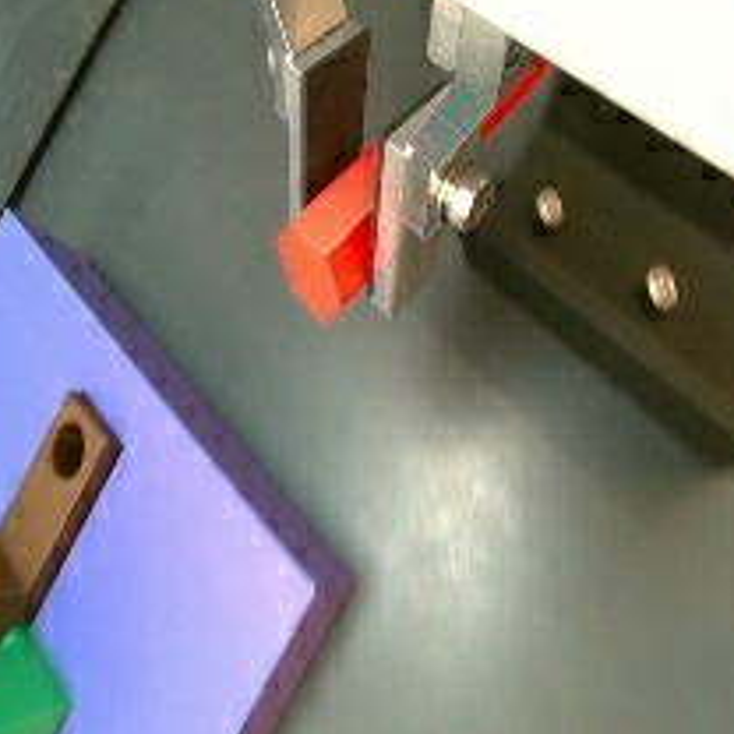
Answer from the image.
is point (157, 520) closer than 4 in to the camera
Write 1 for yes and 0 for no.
0
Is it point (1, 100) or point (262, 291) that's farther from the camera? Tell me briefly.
That's point (1, 100).
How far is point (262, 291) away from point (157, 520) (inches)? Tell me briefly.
Around 4.2 in, point to point.
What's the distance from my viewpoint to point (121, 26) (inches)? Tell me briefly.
Estimated at 13.9 in.
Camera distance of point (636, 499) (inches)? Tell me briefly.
Maybe 9.0 in.
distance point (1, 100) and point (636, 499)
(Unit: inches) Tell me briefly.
It comes to 15.7 in.
